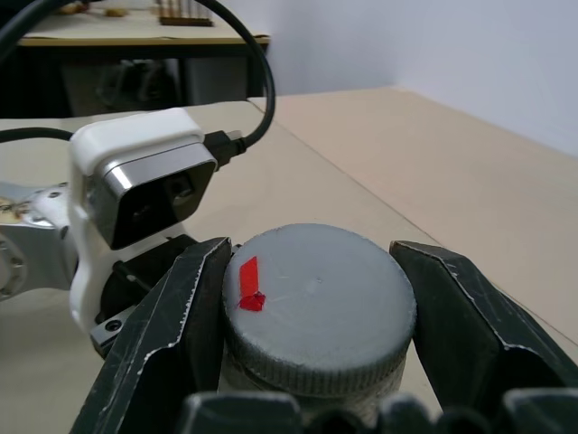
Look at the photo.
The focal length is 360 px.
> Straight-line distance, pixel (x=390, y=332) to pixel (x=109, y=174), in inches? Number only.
3.9
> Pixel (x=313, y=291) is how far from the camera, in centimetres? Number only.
8.2
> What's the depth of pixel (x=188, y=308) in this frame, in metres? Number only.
0.064
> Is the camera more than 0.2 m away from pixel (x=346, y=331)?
No.
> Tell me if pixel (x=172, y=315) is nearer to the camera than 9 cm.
Yes.
